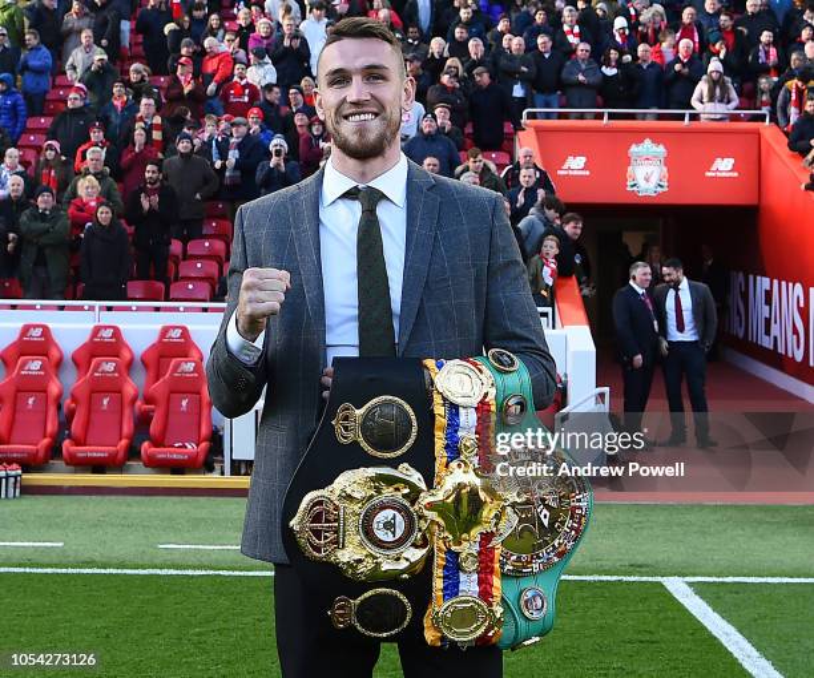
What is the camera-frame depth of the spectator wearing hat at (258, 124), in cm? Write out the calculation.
Edges: (249, 109), (268, 146)
True size across the view ≈ 41.1 cm
Apparent size = √((268 − 249)² + (146 − 109)²) = 42 px
Focal length ≈ 1640 px
Depth = focal length × true size / apparent size = 1640 × 41.1 / 42 = 1604.9 cm
